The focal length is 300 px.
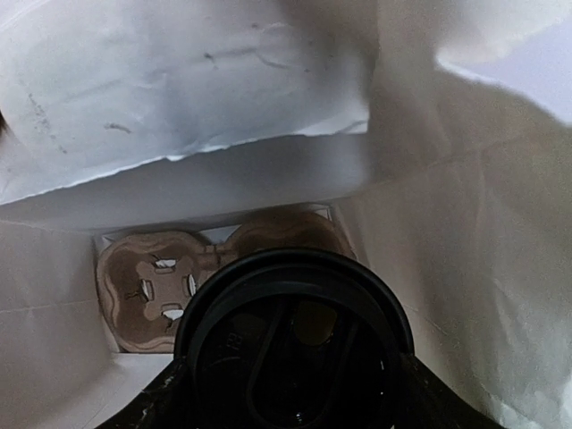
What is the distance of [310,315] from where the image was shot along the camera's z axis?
9.0 centimetres

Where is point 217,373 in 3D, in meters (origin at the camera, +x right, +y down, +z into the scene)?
(-0.023, 0.051, 0.085)

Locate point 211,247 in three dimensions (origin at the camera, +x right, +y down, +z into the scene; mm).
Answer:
(-62, 27, 231)

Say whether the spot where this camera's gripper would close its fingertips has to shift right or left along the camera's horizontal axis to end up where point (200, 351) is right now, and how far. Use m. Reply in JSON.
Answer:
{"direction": "left", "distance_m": 0.030}

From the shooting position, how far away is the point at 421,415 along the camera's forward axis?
0.224ft

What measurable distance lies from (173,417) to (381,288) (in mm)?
80

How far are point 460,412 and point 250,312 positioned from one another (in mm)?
66

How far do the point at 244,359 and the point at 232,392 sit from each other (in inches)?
0.49

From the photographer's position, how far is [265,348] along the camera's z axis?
0.086m

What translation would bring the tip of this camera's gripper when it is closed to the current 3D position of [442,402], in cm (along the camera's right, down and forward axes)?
(3.7, -0.6, -3.2)

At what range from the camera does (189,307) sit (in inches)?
3.83

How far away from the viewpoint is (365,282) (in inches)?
3.84

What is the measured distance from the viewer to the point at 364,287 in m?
0.098

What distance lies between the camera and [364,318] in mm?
83

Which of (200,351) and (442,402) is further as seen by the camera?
(200,351)

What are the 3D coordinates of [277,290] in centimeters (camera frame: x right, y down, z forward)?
(-0.4, 2.2, 8.5)

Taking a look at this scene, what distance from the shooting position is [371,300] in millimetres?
92

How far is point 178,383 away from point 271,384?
2.9cm

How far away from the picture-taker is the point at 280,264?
0.097 m
